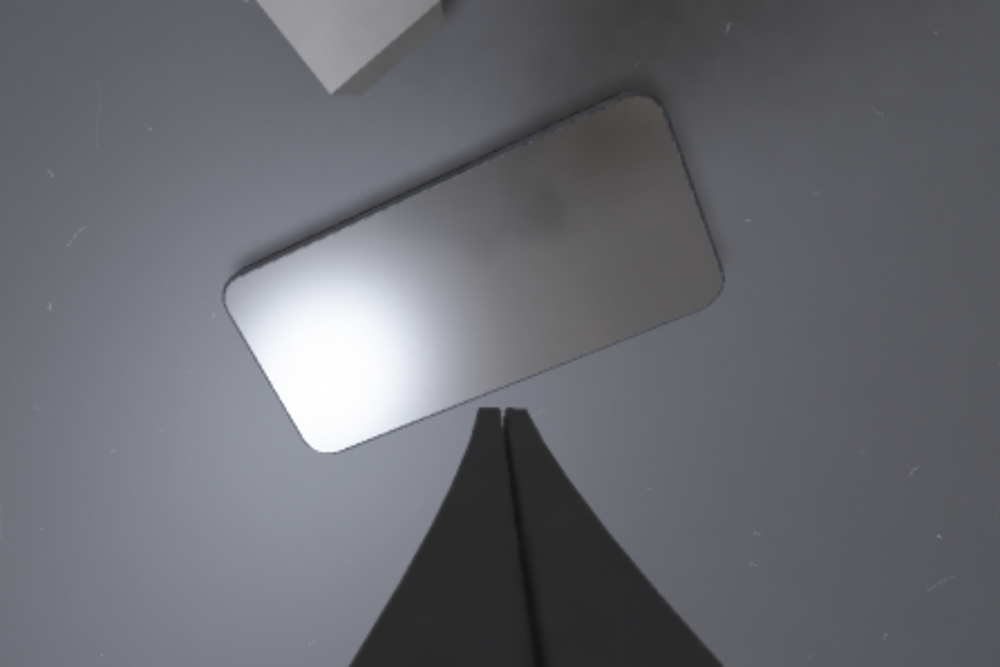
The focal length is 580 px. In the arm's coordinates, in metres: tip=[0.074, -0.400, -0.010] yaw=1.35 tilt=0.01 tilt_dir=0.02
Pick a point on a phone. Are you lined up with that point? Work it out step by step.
Phone: pixel (482, 276)
Where the gripper would land: (486, 306)
Error right in the image ≈ -0.001 m
Error up in the image ≈ 0.010 m
Image right, in the arm's axes = (cos(yaw), sin(yaw)) = (cos(1.35), sin(1.35)) = (0.219, 0.976)
Image up, in the arm's axes = (-sin(yaw), cos(yaw)) = (-0.976, 0.219)
Move = error right × image right + error up × image up = -0.001 × (0.219, 0.976) + 0.010 × (-0.976, 0.219) = (-0.010, 0.001) m
Target = tip + move = (0.074, -0.400) + (-0.010, 0.001) = (0.064, -0.399) m
Length of the move = √((-0.010)² + 0.001²) = 0.010 m
Lined up (within 0.02 m)? 0.010 < 0.02, so yes
